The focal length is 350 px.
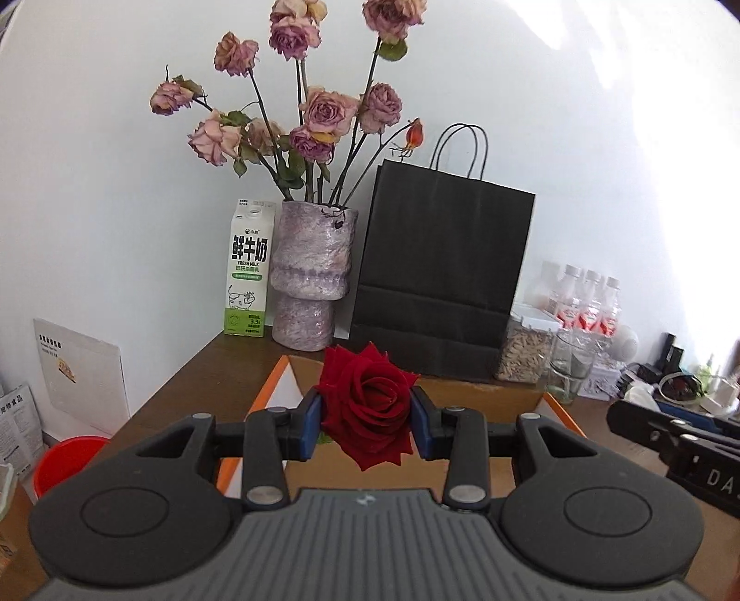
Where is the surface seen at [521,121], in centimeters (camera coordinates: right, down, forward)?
(29.9, -36.4, 55.0)

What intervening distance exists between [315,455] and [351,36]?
701 millimetres

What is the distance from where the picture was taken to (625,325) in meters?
0.65

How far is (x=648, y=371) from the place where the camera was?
62.6 cm

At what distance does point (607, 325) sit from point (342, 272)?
1.837 ft

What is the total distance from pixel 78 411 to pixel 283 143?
40.47 inches

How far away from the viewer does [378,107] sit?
39.6 cm

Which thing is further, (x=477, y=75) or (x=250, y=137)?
(x=477, y=75)

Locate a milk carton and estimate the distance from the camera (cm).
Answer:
(248, 268), 54.8 cm

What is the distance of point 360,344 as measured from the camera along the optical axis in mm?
558

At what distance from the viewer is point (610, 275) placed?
0.62 m

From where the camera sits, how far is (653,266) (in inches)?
24.09

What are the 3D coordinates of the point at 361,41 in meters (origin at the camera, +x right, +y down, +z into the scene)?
(-0.010, -0.512, 0.517)

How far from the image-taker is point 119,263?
651mm

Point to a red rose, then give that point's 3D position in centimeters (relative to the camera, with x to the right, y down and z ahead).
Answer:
(370,407), at (0.1, 3.9, 13.2)

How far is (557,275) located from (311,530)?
2.331 feet

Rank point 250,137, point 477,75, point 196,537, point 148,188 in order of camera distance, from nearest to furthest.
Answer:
point 196,537 < point 250,137 < point 477,75 < point 148,188

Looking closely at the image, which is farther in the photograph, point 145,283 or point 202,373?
point 145,283

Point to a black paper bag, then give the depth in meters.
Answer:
(439,272), 0.531 meters

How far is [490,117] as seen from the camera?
552 millimetres
